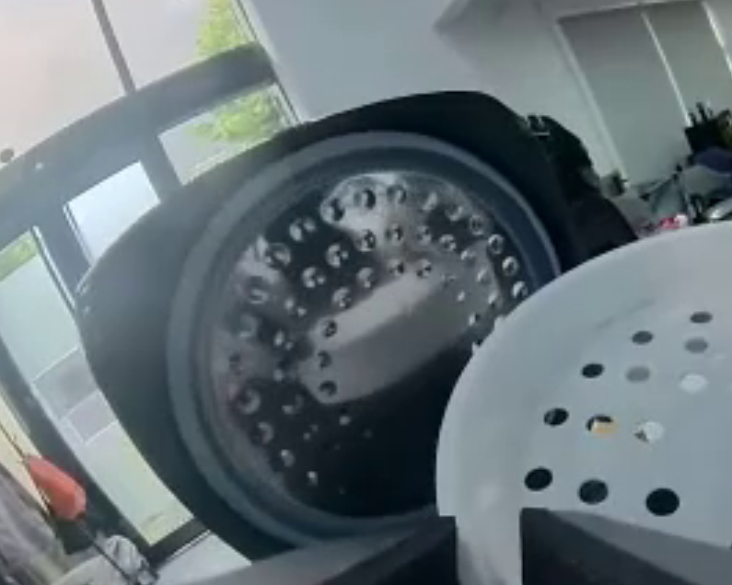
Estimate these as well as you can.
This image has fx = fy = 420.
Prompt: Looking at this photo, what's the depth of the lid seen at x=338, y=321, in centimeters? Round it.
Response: Approximately 22 centimeters

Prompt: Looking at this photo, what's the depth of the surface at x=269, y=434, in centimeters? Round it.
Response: Approximately 20 centimeters

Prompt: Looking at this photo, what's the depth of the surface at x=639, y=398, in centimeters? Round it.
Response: Approximately 13 centimeters

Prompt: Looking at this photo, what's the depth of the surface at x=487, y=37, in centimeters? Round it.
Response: Approximately 287 centimeters

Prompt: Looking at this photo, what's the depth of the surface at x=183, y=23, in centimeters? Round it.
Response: Approximately 267 centimeters

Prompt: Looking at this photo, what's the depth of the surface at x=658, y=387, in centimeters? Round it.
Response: Approximately 13 centimeters

